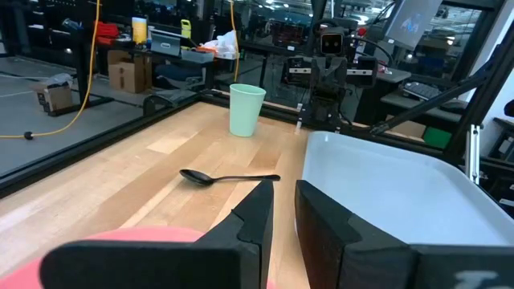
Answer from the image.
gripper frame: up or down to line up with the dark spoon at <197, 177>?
Down.
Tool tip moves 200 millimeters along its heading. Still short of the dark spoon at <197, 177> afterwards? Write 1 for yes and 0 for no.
1
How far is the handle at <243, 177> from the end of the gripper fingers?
About 33.7 centimeters.
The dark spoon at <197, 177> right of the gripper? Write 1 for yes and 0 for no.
0
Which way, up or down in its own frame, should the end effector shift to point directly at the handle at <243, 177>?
Down.
